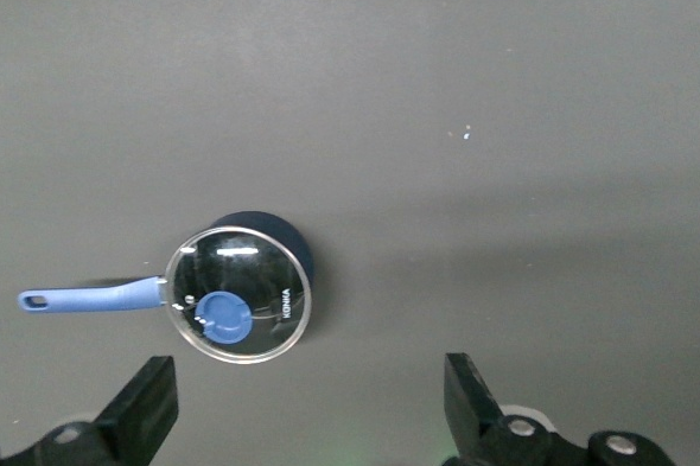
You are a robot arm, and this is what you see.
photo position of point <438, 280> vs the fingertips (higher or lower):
higher
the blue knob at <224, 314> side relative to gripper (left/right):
left
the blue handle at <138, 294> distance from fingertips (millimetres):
448
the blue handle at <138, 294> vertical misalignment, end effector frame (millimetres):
72 down
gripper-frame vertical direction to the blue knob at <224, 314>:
down
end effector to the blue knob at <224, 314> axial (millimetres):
306
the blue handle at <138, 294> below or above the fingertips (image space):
above
